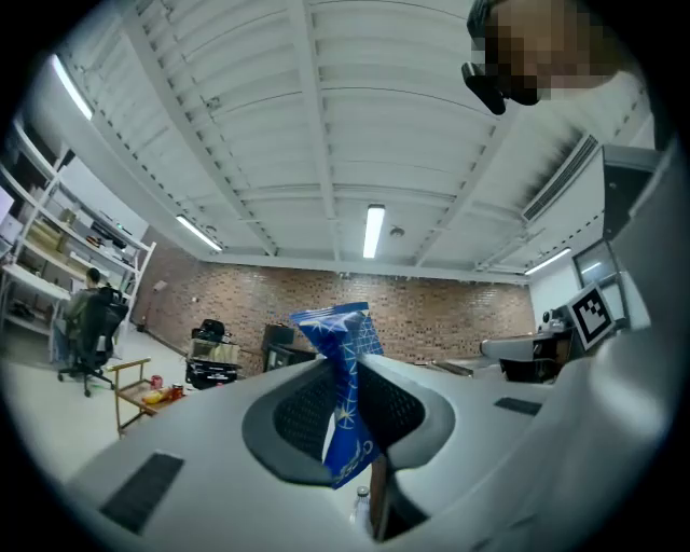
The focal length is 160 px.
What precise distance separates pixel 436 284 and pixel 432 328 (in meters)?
1.173

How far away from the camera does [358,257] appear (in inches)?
169.72

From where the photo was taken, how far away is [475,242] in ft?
10.341

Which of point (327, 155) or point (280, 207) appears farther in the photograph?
point (280, 207)

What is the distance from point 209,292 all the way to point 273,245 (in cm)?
260.2

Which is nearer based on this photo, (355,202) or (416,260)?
(355,202)

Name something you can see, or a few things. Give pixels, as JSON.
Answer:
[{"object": "blue packet", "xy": [343, 329]}]

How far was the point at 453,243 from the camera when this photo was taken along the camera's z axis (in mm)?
3338

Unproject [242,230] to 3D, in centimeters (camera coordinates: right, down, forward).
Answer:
(-269.4, -120.8, 375.4)

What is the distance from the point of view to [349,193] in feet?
8.132

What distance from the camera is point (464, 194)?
6.508ft

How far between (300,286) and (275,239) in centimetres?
138.3

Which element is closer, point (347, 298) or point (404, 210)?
point (404, 210)

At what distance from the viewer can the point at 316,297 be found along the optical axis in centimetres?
401.3

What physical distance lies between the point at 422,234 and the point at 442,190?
1.192 metres

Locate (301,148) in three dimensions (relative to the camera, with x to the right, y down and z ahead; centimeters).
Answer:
(-58.2, -168.8, 178.4)

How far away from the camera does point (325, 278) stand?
4194 millimetres

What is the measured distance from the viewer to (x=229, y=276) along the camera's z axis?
4387 mm
